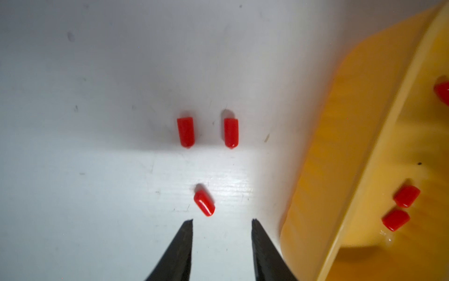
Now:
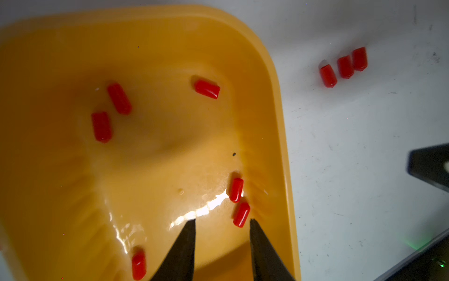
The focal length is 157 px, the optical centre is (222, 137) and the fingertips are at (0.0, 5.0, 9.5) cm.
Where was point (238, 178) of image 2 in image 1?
[414, 188]
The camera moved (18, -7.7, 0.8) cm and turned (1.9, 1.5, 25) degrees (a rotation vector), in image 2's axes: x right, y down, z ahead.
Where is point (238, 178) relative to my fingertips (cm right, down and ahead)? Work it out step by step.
In image 1: (414, 188)
Lens distortion: small
With the camera's turn undone = (414, 188) rotated by (-1.9, -1.5, -25) degrees = (409, 109)
Parallax in x = 409 - 238 = 171 px
Pixels from centre = 409 - 222 = 187 px
Depth = (focal length · move right - pixels from centre · move ahead) / parallax = (157 · 18 - 187 · 0.8) / 171 = (2826 - 149.6) / 171 = 2676.4 / 171 = 15.7 cm
Right of the camera ≈ 1.6 cm
Down from the camera ≈ 3.8 cm
Offset = (right, down, depth) - fingertips = (1.6, 3.8, 15.7) - (0.0, 5.0, 9.5) = (1.6, -1.2, 6.2) cm
If I closed now, would that point be between the fingertips? no
